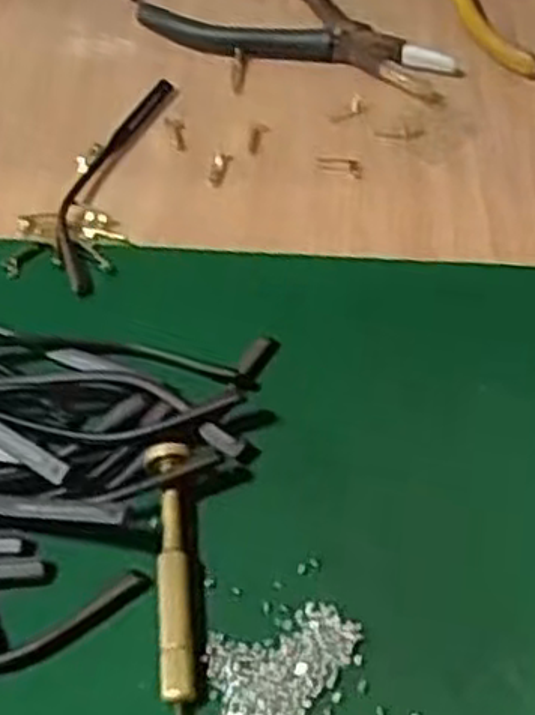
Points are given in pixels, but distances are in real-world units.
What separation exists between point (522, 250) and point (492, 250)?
1.1 cm

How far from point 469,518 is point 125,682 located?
11.2 cm

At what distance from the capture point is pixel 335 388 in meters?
0.35

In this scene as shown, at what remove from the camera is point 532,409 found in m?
0.34

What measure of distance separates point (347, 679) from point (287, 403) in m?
0.09

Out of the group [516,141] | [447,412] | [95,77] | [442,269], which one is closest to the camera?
[447,412]

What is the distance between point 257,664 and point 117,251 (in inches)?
6.63

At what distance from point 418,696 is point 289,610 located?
0.04m

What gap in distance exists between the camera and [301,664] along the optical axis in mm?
284

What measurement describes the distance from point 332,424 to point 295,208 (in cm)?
10.5

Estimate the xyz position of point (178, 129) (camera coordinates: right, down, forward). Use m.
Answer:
(-0.039, -0.100, 0.435)

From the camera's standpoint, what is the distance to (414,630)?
292mm

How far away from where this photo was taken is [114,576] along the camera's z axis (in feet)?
1.00

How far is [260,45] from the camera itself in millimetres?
465

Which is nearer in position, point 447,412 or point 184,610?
point 184,610

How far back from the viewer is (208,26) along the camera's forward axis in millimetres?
466

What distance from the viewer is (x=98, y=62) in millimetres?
471

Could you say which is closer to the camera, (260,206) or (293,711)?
(293,711)

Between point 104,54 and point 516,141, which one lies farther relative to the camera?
point 104,54

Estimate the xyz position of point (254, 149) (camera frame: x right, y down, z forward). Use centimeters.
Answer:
(-0.5, -8.9, 42.4)

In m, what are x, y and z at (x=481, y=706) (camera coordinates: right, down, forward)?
(0.056, 0.091, 0.278)

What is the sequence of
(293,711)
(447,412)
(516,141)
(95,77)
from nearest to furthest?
(293,711) → (447,412) → (516,141) → (95,77)

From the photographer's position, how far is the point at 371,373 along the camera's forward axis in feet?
1.16
